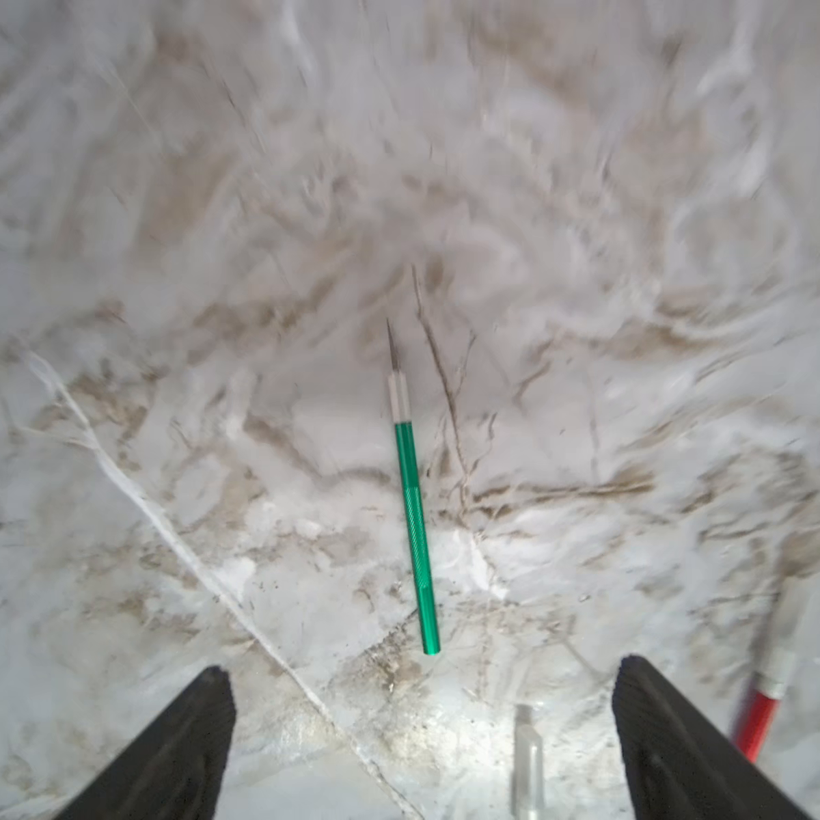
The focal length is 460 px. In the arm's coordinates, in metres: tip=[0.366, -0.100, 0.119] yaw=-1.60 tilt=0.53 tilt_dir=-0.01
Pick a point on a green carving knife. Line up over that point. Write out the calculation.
Green carving knife: at (417, 511)
Spot straight below the gripper: (418, 567)
Gap right in the image ≈ -0.001 m
Gap up in the image ≈ 0.022 m
Image right, in the arm's axes = (cos(yaw), sin(yaw)) = (cos(-1.60), sin(-1.60)) = (-0.029, -1.000)
Image up, in the arm's axes = (-sin(yaw), cos(yaw)) = (1.000, -0.029)
Move = gap right × image right + gap up × image up = -0.001 × (-0.029, -1.000) + 0.022 × (1.000, -0.029) = (0.022, 0.000) m
Target = tip + move = (0.366, -0.100) + (0.022, 0.000) = (0.388, -0.100) m
Length of the move = √(0.022² + 0.000²) = 0.022 m
Lined up already (within 0.02 m)? 0.022 ≥ 0.02, so no
